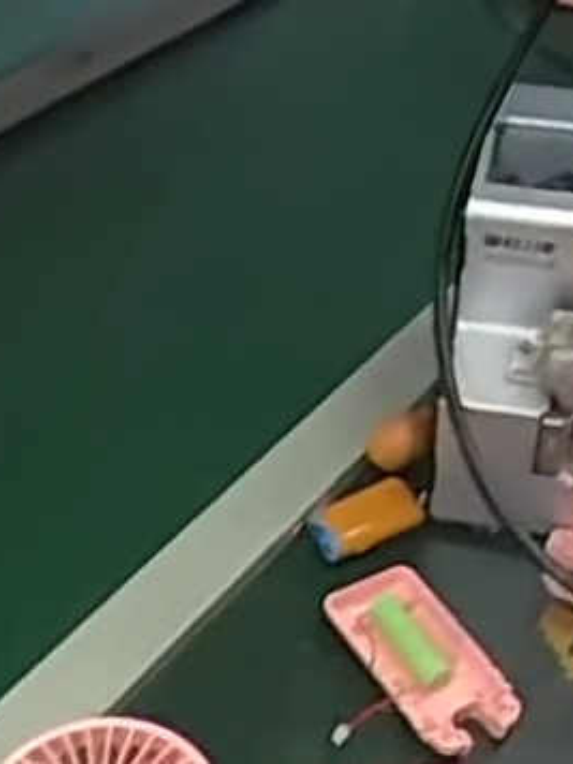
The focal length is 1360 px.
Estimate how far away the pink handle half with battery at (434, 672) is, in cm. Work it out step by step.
Endpoints: (363, 578), (498, 740)
Physical span ≈ 9.2 cm
Apparent span = √((498 - 363)² + (740 - 578)²) = 211 px
Distance = focal length · physical span / apparent span = 1360 · 9.2 / 211 = 59.3 cm
